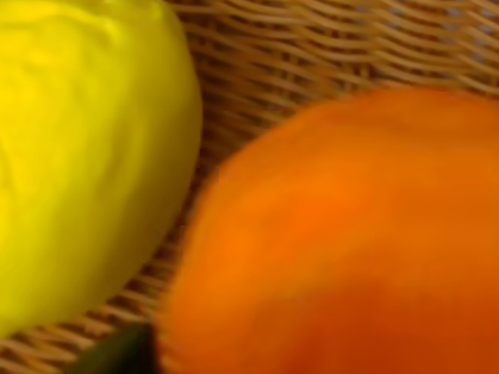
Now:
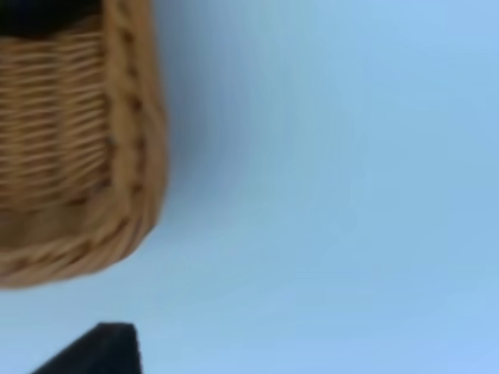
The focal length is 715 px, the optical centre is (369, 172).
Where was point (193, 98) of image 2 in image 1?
out of view
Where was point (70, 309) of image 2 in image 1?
out of view
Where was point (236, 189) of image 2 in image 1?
out of view
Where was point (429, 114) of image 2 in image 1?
out of view
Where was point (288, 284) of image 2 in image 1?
out of view
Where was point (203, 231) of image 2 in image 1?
out of view
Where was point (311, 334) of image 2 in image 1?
out of view
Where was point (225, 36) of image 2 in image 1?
out of view
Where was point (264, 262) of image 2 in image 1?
out of view
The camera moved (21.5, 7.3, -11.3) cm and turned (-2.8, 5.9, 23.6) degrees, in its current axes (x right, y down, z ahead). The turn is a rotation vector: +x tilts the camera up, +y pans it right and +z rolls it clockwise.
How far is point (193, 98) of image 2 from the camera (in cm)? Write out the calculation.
In image 1: out of view, so can't triangulate
Depth ≈ 35.3 cm
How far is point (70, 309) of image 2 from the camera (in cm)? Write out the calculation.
In image 1: out of view, so can't triangulate
Depth ≈ 33.7 cm
